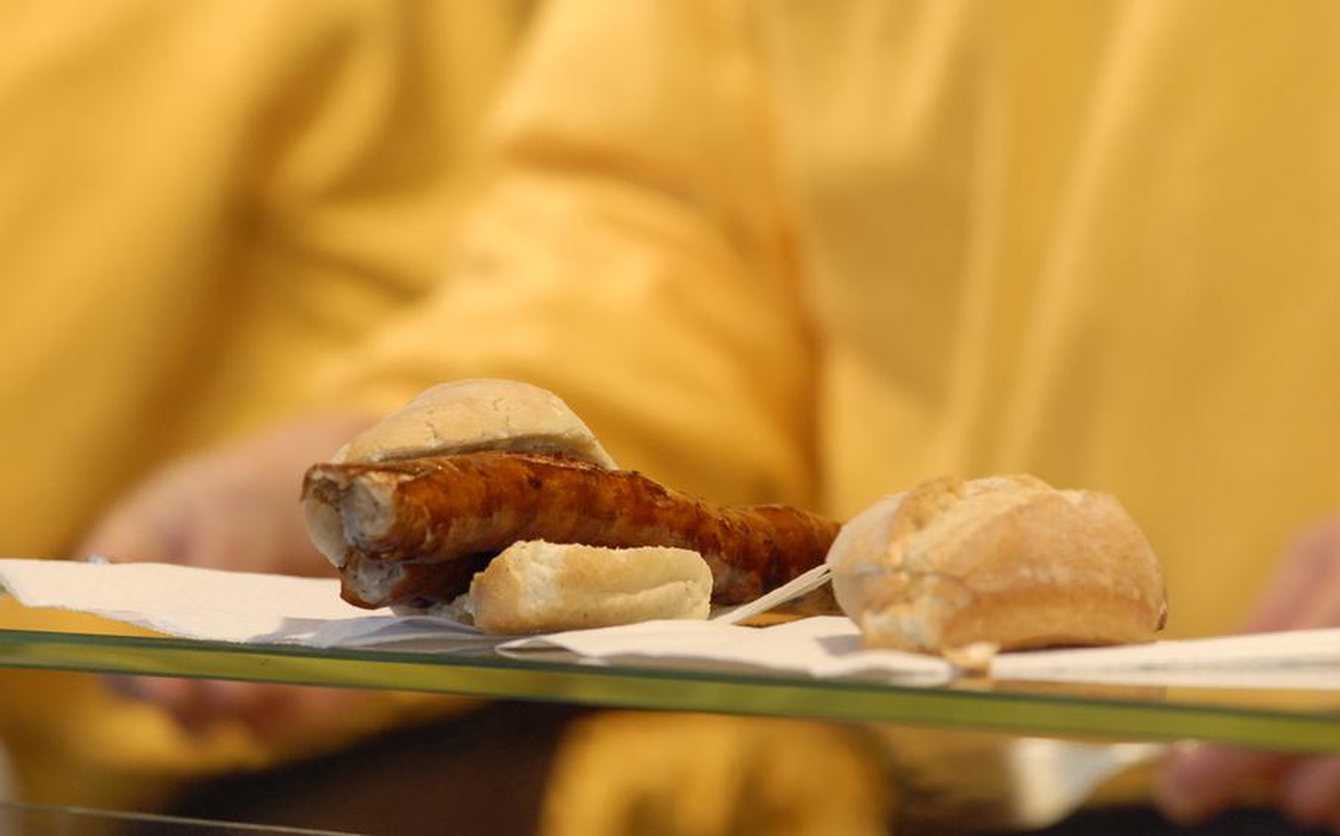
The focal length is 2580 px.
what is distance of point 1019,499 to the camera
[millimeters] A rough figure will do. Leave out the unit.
697
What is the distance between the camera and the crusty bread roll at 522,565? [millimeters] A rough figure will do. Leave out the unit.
698
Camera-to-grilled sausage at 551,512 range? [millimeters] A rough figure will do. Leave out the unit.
730
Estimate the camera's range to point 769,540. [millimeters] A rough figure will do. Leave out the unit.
796
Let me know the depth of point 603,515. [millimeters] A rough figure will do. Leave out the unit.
741
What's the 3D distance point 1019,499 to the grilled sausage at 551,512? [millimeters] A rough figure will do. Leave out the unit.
132
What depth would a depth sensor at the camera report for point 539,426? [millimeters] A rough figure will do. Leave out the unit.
775
